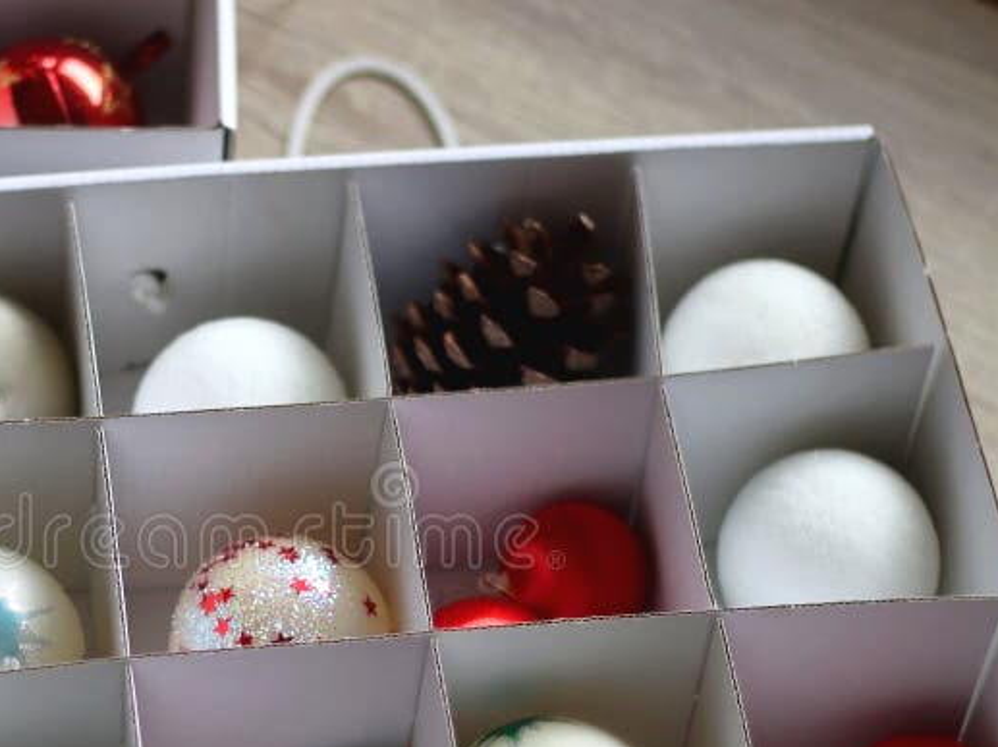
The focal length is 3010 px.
Estimate depth: the red christmas bauble at pixel [56, 85]. A rough figure will do.
~85 cm
does the camera sit more than 40 cm from the pine cone ornament at pixel [516, 315]
Yes
Tell me the distance from the viewpoint to the glitter ornament with red star at pixel [277, 597]. A rough figure will do.
~76 cm
Estimate the camera's range to the spot at pixel [240, 746]. A rough figure will do.
~77 cm
The spot at pixel [464, 340] closer than 100 cm to the lens?
Yes
Give me the depth of the spot at pixel [267, 346]. A rough figure will do.
~80 cm
Tell me the distance from the camera to the spot at pixel [18, 151]. A rough figure will do.
~82 cm
What's the spatial distance between the glitter ornament with red star at pixel [277, 597] and the pine cone ornament at pixel [516, 315]? A rough figure will do.
~11 cm
